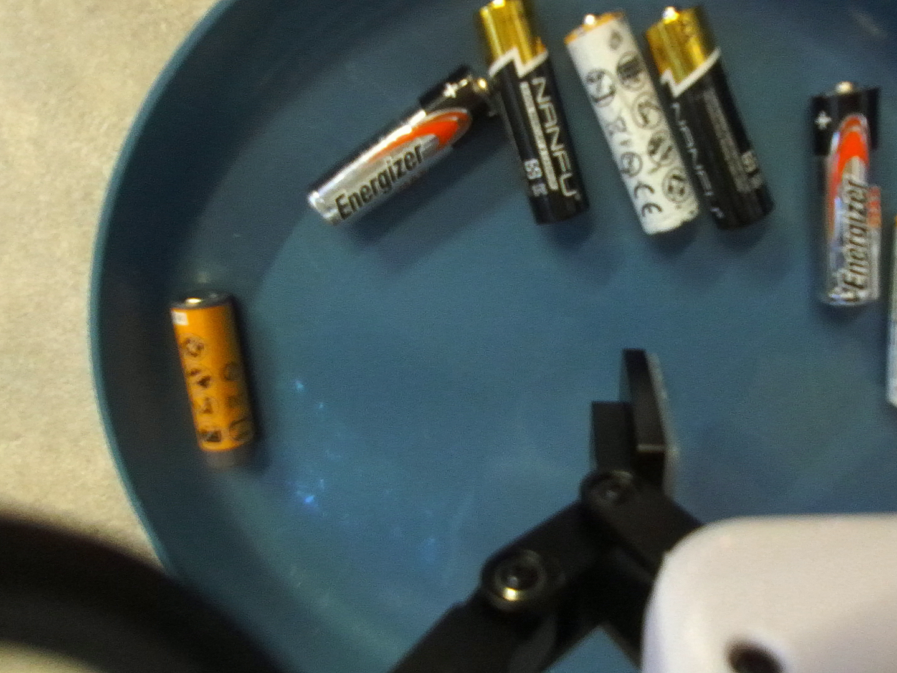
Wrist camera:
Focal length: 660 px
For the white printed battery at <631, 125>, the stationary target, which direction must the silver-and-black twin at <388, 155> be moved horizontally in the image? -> right
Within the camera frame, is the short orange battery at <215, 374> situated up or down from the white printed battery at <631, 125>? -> down
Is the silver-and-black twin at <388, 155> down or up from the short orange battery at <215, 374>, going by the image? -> up
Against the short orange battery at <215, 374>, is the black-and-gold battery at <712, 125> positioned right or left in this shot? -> right
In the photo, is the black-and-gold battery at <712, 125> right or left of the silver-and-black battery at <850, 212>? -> left
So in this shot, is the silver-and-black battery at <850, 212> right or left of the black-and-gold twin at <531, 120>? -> right
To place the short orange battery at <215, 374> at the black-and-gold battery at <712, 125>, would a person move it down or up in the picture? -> up
